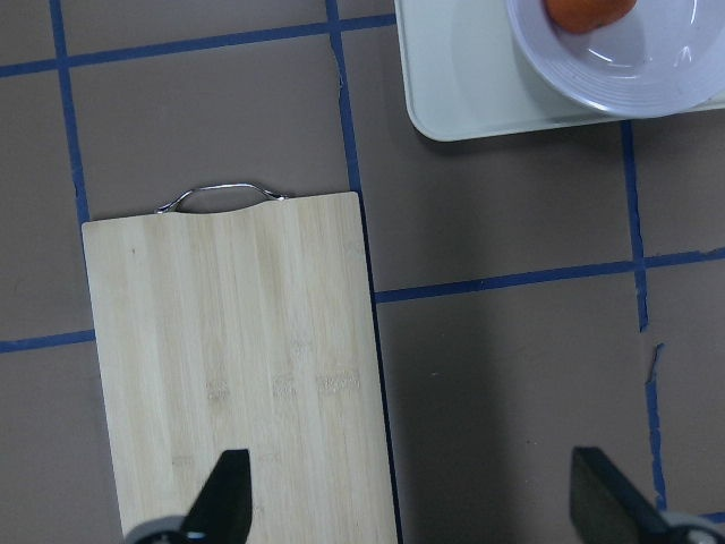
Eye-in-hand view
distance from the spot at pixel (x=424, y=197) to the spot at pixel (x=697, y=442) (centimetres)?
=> Approx. 32.8 cm
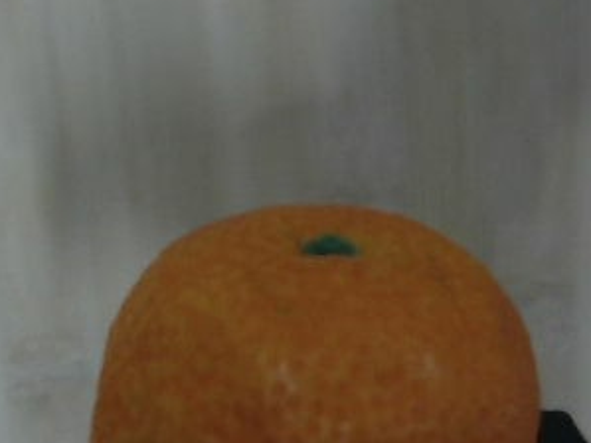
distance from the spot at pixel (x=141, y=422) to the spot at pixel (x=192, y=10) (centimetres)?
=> Approx. 10.0 cm
